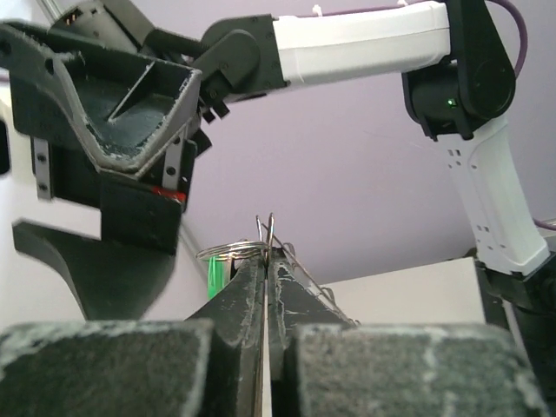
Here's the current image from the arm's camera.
the depth at point x=86, y=87? (in centimetres) Digits only.
Answer:
17.5
Range to point x=285, y=321? (in centimetres) Digits only.
Answer:
7.8
How far from point x=389, y=274 is point x=294, y=301? (in centimetres) Digits only.
Answer:
79.3
Where along the depth axis is point x=389, y=274, counting from the camera? (in centimetres) Digits only.
Answer:
83.5
Depth reading at point x=496, y=92? (in centimetres) Digits only.
Answer:
36.1
how about point x=105, y=136, is it farther than 30 cm from the camera
Answer:
Nope
Which lies at a shorter distance from the camera: point x=386, y=150 or point x=294, y=301?
Answer:
point x=294, y=301
